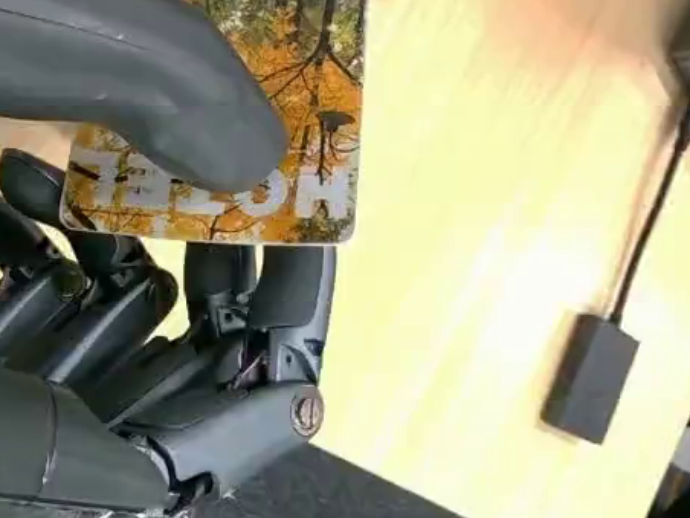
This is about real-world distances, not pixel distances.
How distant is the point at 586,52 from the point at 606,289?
15.2cm

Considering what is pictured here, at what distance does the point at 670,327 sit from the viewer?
51.1cm

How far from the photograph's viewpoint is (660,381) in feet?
1.678

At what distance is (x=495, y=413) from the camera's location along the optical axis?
39.8cm

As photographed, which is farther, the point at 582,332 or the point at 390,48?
the point at 582,332

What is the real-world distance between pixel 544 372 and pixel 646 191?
14.2 centimetres

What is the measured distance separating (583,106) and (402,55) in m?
0.146

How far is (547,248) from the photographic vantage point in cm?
40.0

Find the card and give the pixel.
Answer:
(267,83)

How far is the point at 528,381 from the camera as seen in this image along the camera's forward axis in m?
0.411

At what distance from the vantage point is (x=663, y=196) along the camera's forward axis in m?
0.443

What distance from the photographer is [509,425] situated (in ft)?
1.340

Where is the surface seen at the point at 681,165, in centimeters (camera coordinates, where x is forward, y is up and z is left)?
(48.3, 6.4, -22.9)

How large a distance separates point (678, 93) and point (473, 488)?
0.290 metres

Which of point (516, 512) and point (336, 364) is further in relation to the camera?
point (516, 512)

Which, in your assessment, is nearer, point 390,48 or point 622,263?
point 390,48

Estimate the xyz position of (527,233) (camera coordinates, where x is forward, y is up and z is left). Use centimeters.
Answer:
(38.4, 1.5, -10.0)

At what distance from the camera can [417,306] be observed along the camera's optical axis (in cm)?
33.8
